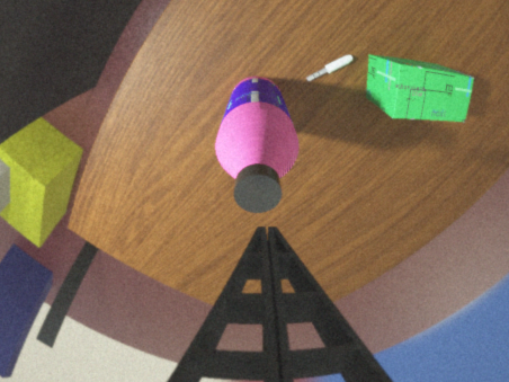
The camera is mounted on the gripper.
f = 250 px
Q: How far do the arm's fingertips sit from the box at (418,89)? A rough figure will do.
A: 24 cm.
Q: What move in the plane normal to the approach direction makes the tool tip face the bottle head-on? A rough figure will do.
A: Left by 0 cm / up by 4 cm.
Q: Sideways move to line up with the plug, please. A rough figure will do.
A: Right by 9 cm.
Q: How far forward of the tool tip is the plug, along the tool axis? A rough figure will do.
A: 20 cm.
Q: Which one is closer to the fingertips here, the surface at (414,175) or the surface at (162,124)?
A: The surface at (162,124).
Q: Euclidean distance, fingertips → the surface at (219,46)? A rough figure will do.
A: 25 cm.
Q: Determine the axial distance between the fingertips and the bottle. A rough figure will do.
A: 5 cm.
